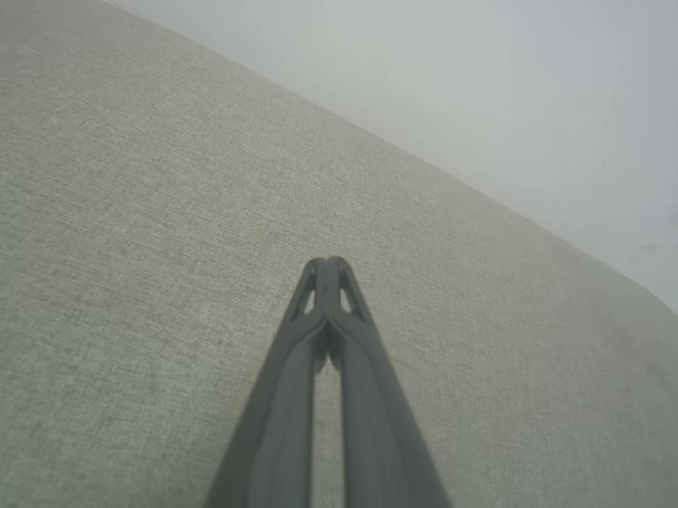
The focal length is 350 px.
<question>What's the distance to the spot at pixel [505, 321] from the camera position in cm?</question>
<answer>28.7 cm</answer>
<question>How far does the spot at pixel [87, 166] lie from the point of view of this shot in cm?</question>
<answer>20.1 cm</answer>
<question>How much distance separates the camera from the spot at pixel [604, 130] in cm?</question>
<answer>58.6 cm</answer>
